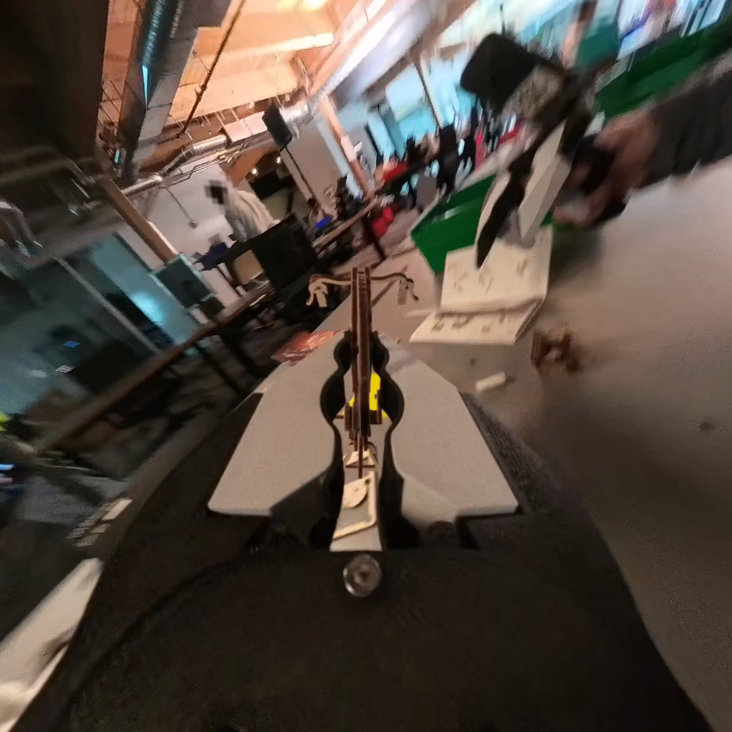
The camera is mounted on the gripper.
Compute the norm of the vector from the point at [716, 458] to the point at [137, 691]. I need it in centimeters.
26.6cm.
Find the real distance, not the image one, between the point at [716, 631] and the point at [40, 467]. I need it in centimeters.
79.9cm.
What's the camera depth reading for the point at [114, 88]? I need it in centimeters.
358.8cm.
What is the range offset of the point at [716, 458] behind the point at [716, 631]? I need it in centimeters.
4.4cm.
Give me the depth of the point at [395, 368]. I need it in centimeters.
10.8cm.
